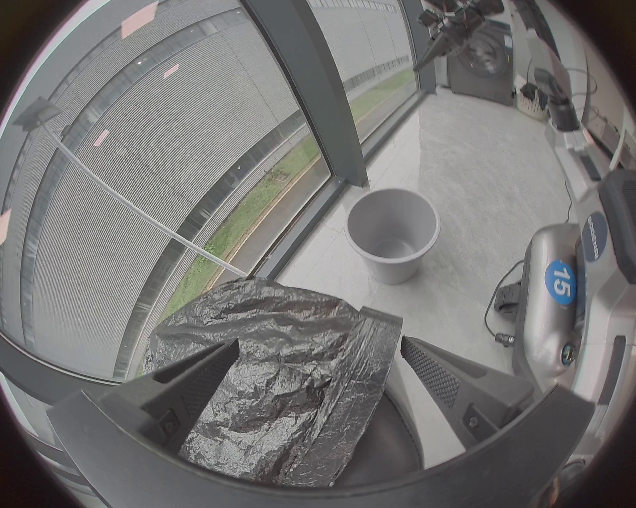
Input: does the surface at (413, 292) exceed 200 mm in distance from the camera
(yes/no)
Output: yes
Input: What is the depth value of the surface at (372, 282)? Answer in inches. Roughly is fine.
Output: 22 in
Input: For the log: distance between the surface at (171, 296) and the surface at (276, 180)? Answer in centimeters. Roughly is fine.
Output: 59 cm
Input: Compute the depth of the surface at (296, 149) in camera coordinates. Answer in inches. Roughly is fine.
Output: 25 in
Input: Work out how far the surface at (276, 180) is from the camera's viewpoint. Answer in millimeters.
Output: 632 mm
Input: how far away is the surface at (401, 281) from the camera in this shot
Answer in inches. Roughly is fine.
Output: 20 in
